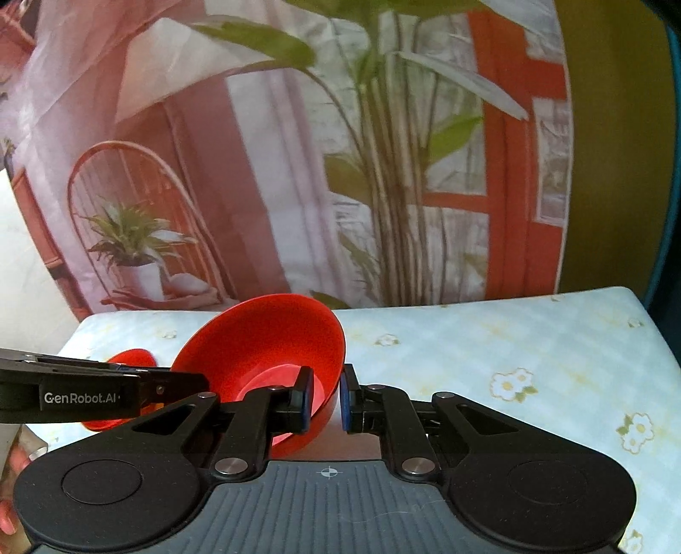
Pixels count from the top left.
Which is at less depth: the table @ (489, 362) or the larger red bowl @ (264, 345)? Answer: the larger red bowl
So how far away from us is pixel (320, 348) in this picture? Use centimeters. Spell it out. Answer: nineteen centimetres
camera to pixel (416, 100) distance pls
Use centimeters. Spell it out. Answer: twenty-eight centimetres
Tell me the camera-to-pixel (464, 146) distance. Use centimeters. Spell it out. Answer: thirty centimetres
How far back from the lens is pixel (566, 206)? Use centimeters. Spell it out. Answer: twenty-nine centimetres
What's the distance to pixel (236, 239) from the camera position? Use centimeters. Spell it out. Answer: forty-seven centimetres
